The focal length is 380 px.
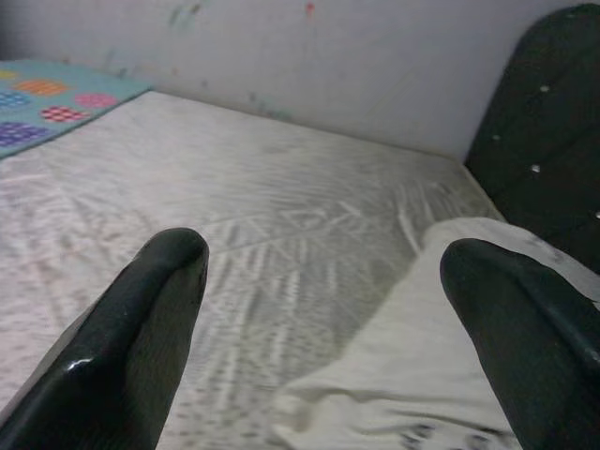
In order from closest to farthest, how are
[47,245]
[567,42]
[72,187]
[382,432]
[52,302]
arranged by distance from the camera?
[382,432], [52,302], [47,245], [72,187], [567,42]

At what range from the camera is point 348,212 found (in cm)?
97.2

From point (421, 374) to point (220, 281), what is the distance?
37.1 cm

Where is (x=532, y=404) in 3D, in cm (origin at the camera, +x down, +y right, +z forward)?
(3.3, 4.2, 7.0)

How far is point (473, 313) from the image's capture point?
0.090 m

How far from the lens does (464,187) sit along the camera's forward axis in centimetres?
125.9

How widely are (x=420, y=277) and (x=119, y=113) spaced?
1055 mm

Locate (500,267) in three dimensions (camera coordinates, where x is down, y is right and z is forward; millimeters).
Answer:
(9, 42, 81)

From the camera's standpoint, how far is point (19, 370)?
1.518 ft

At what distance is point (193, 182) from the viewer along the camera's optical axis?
0.933 metres

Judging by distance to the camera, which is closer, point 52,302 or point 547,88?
point 52,302

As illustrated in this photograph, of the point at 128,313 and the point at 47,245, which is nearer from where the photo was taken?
the point at 128,313

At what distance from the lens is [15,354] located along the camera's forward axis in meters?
0.479

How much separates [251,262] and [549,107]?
0.908 m

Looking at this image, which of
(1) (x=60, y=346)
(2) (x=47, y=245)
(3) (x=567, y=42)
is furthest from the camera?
(3) (x=567, y=42)

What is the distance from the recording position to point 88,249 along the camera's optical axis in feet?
2.173

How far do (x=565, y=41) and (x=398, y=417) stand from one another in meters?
1.118

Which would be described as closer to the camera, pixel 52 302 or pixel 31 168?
pixel 52 302

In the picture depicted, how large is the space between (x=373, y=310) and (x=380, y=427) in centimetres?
30.0

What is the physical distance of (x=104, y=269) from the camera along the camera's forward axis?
0.631 metres

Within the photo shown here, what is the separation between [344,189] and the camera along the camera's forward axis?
1.077 m

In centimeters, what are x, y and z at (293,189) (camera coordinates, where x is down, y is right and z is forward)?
(-9.3, -2.7, 101.2)

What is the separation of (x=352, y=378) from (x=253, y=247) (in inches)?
15.34
